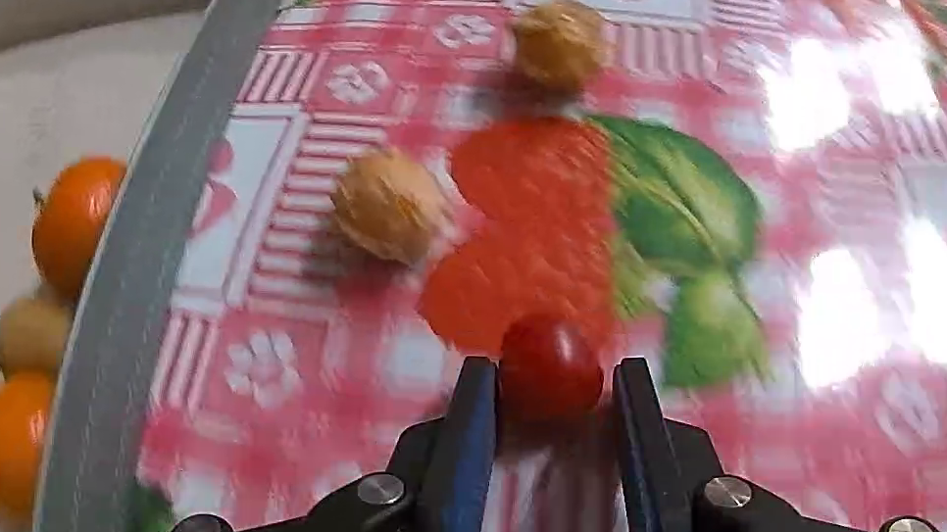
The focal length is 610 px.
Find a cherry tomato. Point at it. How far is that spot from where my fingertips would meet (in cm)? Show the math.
Where the fingertips would meet: at (555, 379), depth ≈ 13.1 cm
Cherry tomato: at (552, 375), depth ≈ 11.5 cm
Ahead = object depth - fingertip depth = 11.5 - 13.1 = -1.6 cm
Right of the fingertips ≈ -0.1 cm
Down from the fingertips ≈ -0.5 cm
Distance = √(ahead² + right² + down²) = √((-1.6)² + (-0.1)² + (-0.5)²) = 1.7 cm
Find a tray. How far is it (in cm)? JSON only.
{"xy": [78, 30], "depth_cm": 19.6}
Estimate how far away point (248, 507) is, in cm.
10.9
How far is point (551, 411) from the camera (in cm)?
11.7
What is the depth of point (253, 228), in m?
0.150
